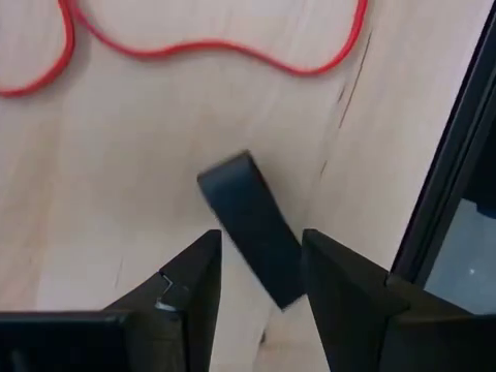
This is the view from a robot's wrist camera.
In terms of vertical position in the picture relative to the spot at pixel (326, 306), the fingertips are further up.
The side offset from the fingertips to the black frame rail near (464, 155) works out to 8 centimeters to the right.
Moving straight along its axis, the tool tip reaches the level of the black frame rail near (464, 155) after 3 centimeters.
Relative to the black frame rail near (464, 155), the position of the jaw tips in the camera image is lower.
